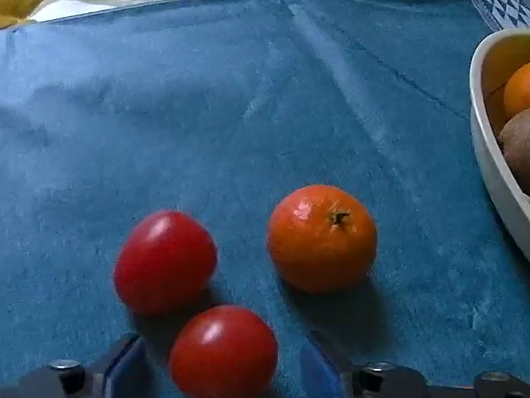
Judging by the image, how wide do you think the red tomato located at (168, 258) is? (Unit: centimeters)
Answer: 2.9cm.
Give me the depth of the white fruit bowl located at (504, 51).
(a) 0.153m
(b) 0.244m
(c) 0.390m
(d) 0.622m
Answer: (b) 0.244m
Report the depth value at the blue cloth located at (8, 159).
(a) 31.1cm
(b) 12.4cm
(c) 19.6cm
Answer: (c) 19.6cm
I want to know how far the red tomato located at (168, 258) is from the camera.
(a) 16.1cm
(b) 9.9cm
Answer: (a) 16.1cm
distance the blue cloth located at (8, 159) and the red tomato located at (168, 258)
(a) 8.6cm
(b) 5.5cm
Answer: (a) 8.6cm
